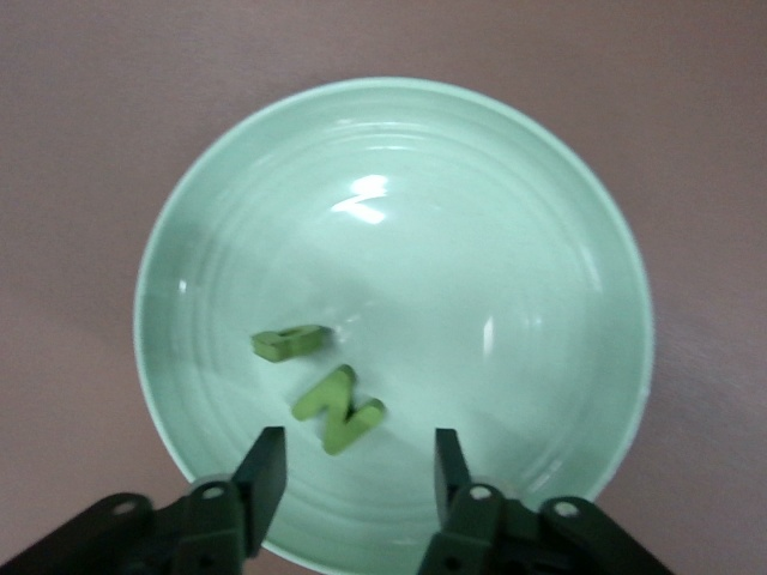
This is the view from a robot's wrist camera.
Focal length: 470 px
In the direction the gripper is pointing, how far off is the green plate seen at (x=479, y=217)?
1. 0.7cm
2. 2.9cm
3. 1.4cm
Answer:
2. 2.9cm
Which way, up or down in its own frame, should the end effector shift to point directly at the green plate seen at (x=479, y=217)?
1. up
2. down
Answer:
1. up
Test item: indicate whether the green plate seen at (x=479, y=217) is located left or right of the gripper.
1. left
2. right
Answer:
2. right
